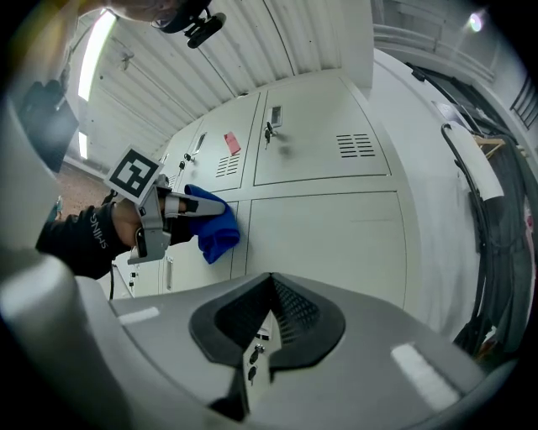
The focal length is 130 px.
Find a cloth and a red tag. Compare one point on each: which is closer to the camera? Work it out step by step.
Cloth: pixel (217, 233), depth ≈ 20.0 cm
Red tag: pixel (230, 139), depth ≈ 33.0 cm
Depths: 20.0 < 33.0
Answer: cloth
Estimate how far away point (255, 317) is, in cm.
8.1
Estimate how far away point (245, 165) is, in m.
0.281
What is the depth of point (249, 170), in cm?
27.1
